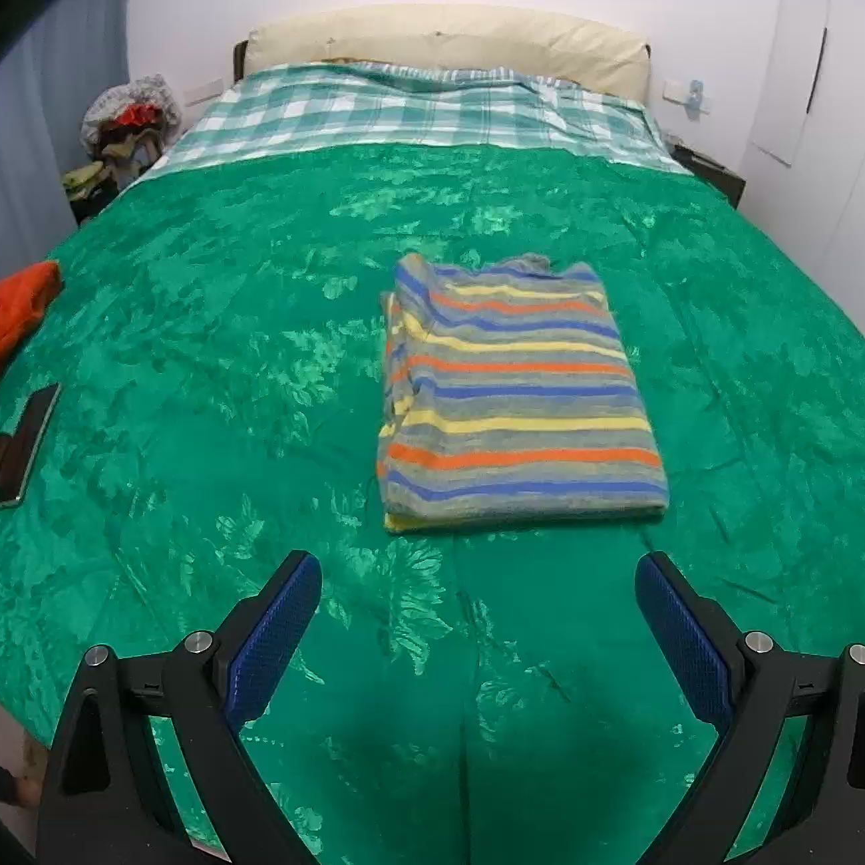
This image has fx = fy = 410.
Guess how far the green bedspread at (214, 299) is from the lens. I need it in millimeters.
about 356 millimeters
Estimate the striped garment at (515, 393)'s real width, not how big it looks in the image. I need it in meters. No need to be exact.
about 0.18 meters
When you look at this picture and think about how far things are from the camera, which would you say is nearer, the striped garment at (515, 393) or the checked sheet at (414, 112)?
the striped garment
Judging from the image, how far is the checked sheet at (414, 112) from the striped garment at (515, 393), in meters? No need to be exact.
about 1.19 meters
